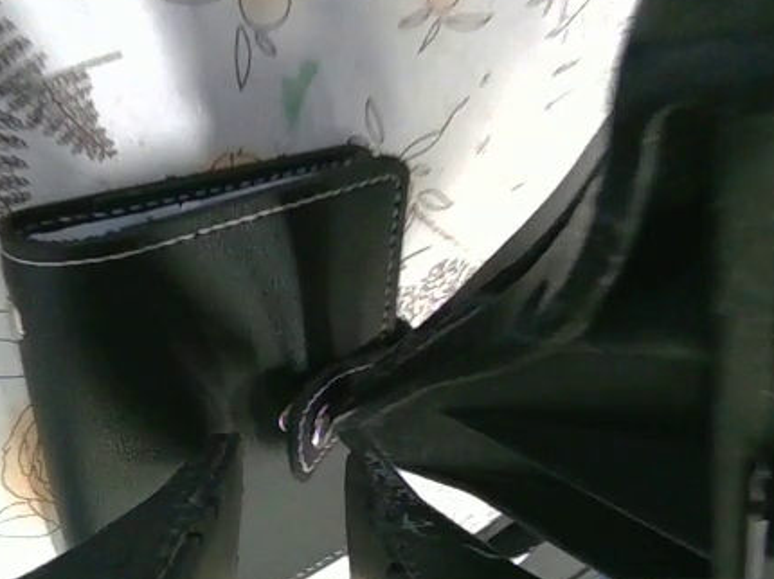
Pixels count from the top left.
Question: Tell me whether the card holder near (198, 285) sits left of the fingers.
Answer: yes

